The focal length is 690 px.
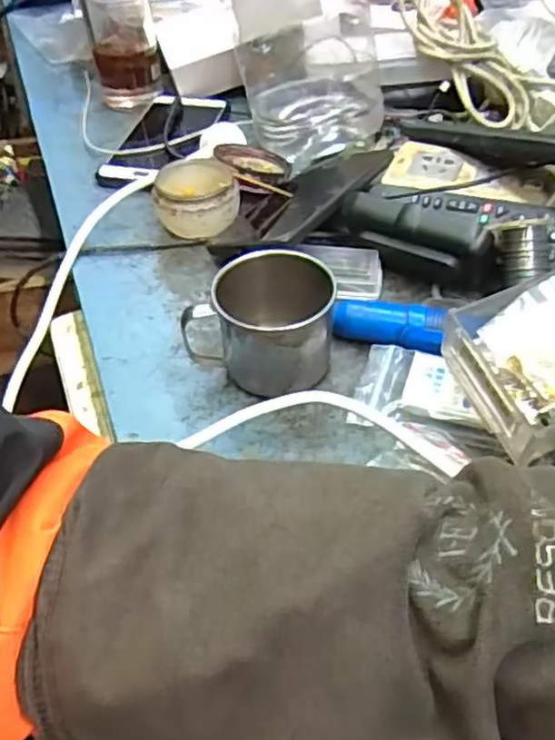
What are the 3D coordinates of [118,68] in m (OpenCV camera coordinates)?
(-0.156, -0.301, 0.701)

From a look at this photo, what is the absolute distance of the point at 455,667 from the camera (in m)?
0.221

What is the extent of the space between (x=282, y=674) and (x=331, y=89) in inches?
20.62

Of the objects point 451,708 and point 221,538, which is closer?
point 451,708

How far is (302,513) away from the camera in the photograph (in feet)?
0.820

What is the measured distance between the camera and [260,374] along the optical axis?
0.403 m

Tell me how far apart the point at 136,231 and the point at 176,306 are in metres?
0.097

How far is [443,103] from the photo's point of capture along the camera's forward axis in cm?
65.1

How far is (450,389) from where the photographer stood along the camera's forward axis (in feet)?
1.285

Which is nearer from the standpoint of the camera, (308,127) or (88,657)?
(88,657)

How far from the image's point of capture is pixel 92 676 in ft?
0.791

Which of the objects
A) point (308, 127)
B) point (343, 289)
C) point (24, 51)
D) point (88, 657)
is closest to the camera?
point (88, 657)

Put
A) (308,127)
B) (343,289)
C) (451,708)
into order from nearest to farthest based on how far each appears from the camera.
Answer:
1. (451,708)
2. (343,289)
3. (308,127)

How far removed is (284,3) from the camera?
23.97 inches

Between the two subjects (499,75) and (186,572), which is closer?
(186,572)

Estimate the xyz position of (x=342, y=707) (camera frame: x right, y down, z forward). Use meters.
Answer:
(0.021, 0.108, 0.221)

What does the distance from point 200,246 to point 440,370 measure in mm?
218

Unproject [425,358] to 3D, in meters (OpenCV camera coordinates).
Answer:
(0.089, -0.007, 0.406)

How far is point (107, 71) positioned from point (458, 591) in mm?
658

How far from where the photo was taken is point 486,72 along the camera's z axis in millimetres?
621

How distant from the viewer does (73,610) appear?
0.804ft

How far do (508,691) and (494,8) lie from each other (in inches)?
26.03

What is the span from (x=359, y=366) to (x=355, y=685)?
0.235 m
